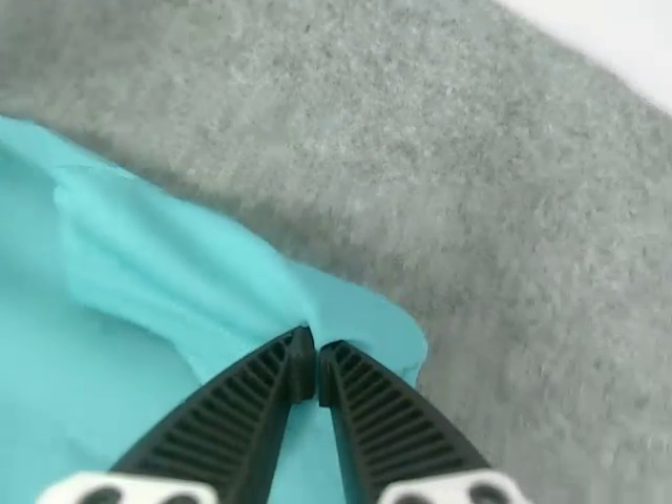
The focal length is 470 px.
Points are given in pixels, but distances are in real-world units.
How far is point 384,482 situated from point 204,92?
16.2 centimetres

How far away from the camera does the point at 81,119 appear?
17.7 centimetres

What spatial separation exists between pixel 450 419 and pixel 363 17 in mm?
180

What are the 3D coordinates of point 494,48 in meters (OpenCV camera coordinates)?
(0.069, -0.095, 0.222)

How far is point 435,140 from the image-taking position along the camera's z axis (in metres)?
0.212

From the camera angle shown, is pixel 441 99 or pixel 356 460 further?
pixel 441 99

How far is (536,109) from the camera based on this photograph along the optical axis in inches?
8.88

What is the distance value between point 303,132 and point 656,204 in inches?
7.15

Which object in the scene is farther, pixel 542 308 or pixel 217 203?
pixel 542 308

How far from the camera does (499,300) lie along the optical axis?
0.215 meters

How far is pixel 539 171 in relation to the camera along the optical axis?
0.224 metres

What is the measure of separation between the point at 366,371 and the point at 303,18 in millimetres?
156

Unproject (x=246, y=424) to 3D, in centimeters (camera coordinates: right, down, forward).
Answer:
(-1.9, 3.3, 9.1)

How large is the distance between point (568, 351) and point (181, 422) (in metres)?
0.191

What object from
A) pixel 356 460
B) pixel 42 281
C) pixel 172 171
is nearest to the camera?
pixel 356 460

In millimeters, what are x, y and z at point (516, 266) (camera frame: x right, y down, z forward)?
(78, 6, 218)

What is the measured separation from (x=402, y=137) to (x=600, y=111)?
105 millimetres

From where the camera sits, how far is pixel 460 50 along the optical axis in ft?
0.714

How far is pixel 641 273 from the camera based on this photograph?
0.235 meters

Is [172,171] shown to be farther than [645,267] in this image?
No

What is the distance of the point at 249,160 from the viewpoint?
19.1 cm

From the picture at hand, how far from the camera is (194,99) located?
188 mm

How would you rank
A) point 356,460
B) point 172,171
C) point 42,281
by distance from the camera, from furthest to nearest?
point 172,171 → point 42,281 → point 356,460
